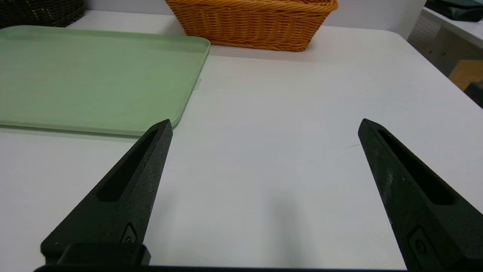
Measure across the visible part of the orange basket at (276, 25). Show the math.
Actual size: about 23.6 cm
Opposite edges: (182, 25), (320, 25)
Size in the image = 320 - 182 = 138 px
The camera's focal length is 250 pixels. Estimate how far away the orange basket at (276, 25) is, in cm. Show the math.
Distance from the camera = focal length * actual size / size in the image = 250 * 23.6 / 138 = 42.8 cm
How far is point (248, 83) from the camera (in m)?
0.355
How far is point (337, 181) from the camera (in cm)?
23.3
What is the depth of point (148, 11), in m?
0.571
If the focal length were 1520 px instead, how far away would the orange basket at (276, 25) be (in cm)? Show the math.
Distance from the camera = focal length * actual size / size in the image = 1520 * 23.6 / 138 = 259.9 cm
